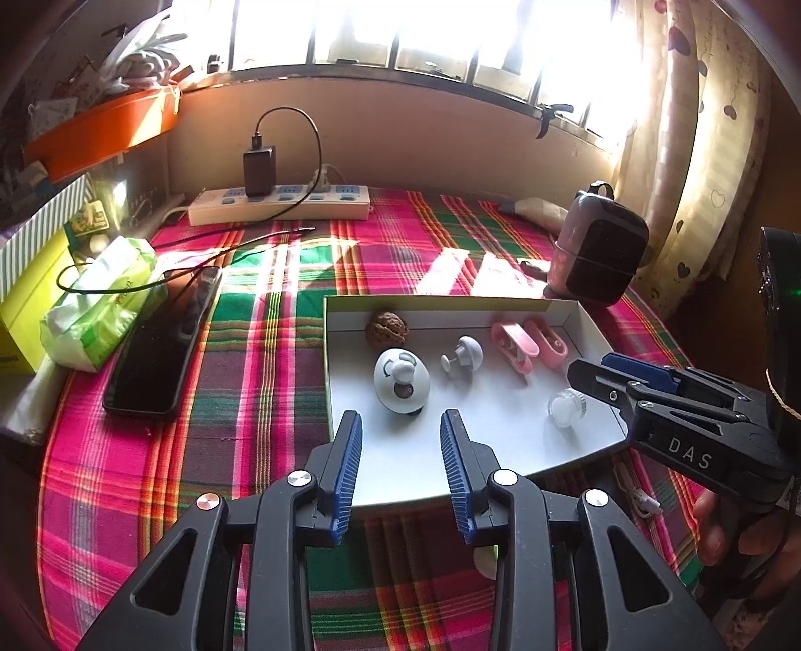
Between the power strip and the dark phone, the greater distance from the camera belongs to the power strip.
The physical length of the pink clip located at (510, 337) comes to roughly 45 millimeters.
